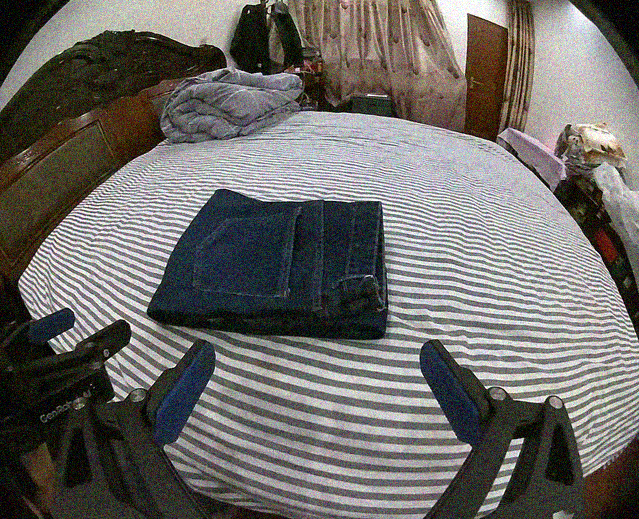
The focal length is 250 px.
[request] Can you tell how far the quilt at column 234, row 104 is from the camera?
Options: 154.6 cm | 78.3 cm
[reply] 78.3 cm
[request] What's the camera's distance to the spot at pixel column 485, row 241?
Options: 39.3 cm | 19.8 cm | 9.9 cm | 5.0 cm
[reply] 39.3 cm
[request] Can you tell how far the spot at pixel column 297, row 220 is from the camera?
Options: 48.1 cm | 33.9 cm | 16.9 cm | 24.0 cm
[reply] 33.9 cm
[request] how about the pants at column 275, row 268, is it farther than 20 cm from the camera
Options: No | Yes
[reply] Yes
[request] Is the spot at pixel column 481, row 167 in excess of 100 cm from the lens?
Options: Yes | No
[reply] No
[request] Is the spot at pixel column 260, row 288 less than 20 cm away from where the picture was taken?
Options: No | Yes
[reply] No
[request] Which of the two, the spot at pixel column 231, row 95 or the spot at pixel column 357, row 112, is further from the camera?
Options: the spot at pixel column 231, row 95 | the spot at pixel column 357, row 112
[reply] the spot at pixel column 357, row 112
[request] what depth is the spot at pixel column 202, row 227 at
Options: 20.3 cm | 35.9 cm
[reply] 35.9 cm
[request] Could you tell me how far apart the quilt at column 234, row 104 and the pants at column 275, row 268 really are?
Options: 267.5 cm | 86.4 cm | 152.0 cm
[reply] 86.4 cm
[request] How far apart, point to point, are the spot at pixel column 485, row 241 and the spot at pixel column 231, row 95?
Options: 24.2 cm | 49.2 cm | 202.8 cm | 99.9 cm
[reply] 99.9 cm
